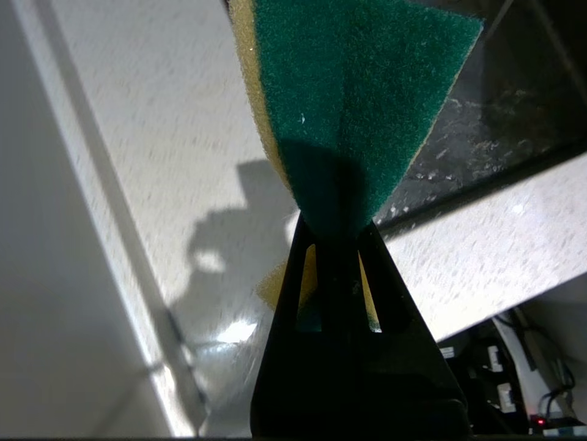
In the depth comparison of pixel [567, 129] and pixel [88, 169], the closer one is pixel [88, 169].
Along the camera's viewing axis, pixel [262, 261] is 35.8 cm out.
Looking through the camera, pixel [222, 94] is about 37.9 cm away.
The camera depth at pixel [115, 174] is 36.7 cm.
In this image, the depth of pixel [455, 304] is roughly 35.5 cm.
The estimated distance from pixel [88, 169] to pixel [262, 261] is 16.2 cm.
The camera depth at pixel [238, 233] is 36.2 cm.
